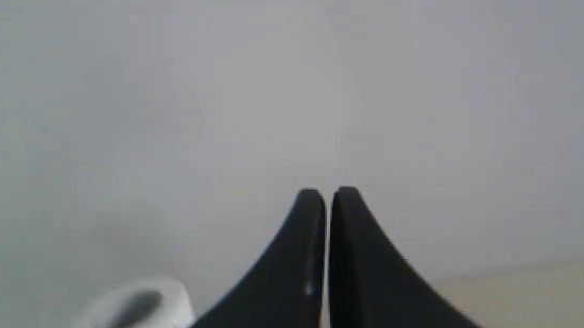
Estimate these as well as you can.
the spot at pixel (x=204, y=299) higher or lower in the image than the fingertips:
lower
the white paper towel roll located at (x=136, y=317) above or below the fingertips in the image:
below
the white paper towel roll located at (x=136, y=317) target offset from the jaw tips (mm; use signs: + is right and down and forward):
[-155, 254, 237]
